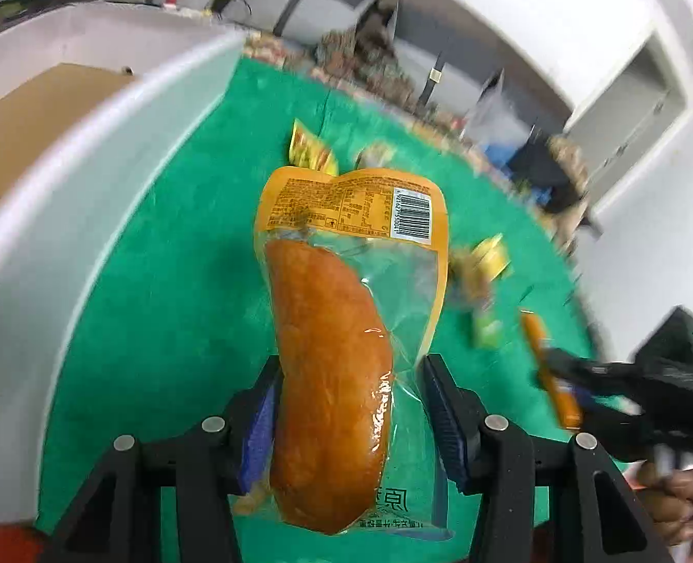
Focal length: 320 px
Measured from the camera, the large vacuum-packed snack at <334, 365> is 90 mm away.
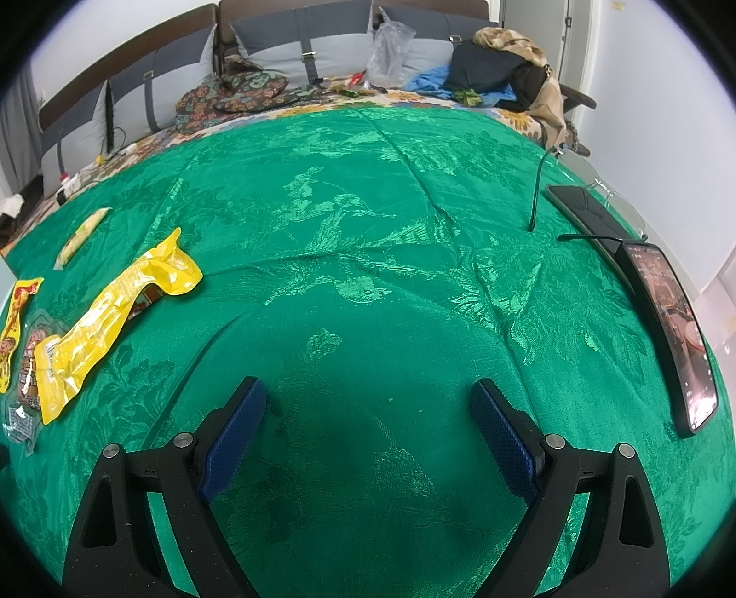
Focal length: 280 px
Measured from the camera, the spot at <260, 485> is 93 mm away.
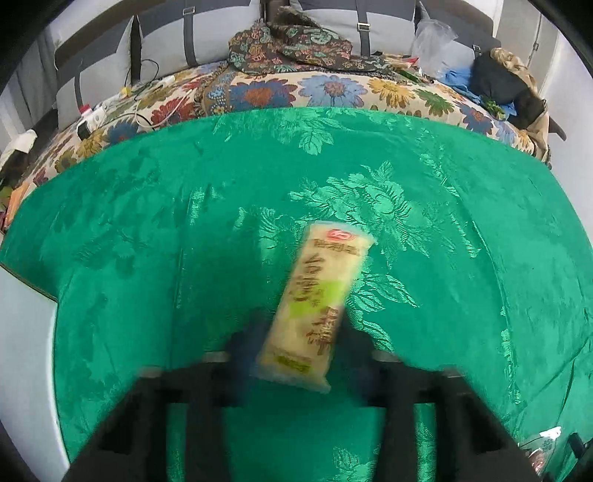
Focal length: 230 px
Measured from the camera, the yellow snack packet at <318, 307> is 118 mm away.
